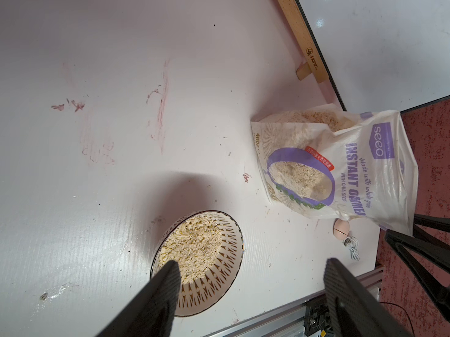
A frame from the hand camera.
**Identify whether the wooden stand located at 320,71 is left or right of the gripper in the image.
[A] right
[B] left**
[A]

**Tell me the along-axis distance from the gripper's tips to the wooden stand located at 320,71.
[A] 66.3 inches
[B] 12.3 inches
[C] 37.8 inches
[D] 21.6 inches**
[B]

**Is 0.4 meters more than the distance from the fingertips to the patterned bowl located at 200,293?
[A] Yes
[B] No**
[A]

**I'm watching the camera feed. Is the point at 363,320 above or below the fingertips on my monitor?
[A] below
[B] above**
[A]

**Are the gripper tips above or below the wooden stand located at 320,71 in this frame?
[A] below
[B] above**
[A]

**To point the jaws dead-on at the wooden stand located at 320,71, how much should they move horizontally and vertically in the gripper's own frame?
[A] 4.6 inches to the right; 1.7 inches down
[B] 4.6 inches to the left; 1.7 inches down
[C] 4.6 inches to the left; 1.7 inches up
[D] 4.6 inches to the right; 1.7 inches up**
[D]

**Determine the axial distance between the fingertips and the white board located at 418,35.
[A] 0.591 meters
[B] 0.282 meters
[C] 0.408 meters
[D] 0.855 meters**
[B]

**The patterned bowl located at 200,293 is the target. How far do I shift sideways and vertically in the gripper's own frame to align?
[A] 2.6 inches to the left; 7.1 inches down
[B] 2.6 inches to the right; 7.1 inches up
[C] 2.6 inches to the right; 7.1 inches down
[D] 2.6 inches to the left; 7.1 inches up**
[A]

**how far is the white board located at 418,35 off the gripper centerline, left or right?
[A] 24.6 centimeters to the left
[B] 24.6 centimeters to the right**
[B]

